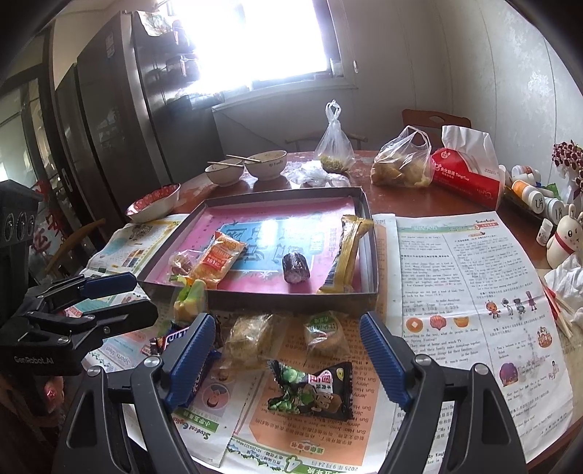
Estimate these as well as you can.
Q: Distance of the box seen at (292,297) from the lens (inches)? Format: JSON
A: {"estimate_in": 7.9}
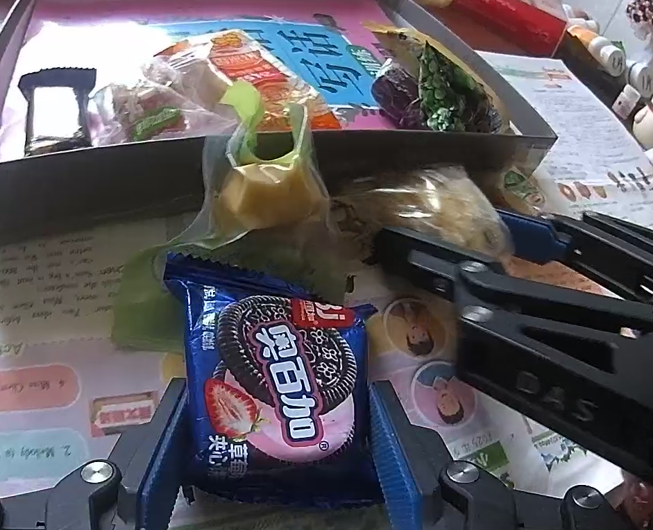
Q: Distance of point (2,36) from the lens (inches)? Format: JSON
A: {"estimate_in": 6.2}
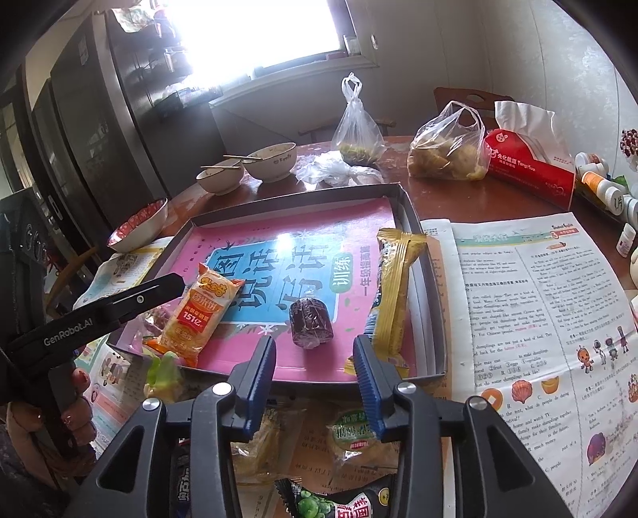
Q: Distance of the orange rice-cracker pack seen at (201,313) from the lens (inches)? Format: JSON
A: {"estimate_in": 7.5}
